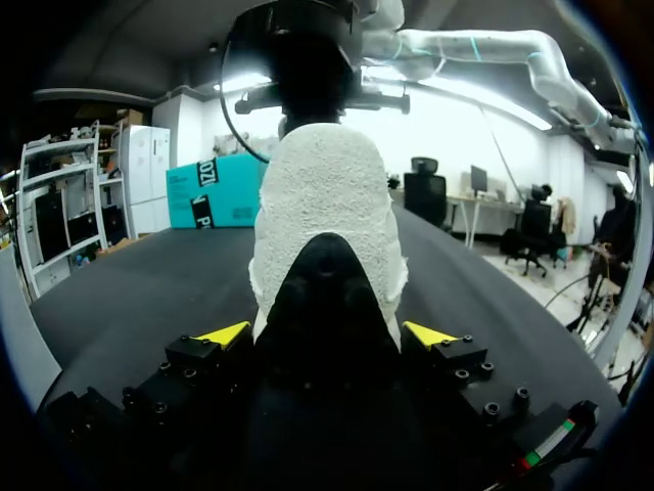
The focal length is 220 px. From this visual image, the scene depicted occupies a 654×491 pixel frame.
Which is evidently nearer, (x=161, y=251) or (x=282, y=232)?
(x=282, y=232)

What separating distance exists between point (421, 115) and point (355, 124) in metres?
1.06

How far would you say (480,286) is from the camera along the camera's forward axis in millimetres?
185

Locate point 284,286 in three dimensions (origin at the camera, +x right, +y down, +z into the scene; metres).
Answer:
(-0.016, 0.013, 0.079)

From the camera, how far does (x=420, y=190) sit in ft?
6.15

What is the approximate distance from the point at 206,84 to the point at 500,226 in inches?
217.82

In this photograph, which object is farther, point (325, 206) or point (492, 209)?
point (492, 209)

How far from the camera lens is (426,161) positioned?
1729mm

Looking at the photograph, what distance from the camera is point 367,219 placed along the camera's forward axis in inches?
3.36

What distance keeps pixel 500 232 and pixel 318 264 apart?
13.581 ft

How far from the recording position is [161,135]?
6.976 feet

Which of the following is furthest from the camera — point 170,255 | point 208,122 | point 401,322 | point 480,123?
point 208,122

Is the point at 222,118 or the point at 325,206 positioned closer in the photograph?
the point at 325,206

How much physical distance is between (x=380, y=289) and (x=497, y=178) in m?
4.10

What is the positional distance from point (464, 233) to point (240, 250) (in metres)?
3.60

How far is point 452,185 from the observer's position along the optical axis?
2864 mm

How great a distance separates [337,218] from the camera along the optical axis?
0.279 ft

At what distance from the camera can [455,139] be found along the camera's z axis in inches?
103.70

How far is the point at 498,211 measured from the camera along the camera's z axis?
280.1 centimetres

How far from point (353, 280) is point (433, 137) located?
352.2 cm

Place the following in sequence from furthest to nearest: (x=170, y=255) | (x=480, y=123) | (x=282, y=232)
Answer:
(x=480, y=123), (x=170, y=255), (x=282, y=232)

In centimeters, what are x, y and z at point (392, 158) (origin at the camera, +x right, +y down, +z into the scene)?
(95.2, -135.8, 284.7)

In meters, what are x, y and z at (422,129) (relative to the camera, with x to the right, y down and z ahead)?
(1.433, -1.839, 2.662)
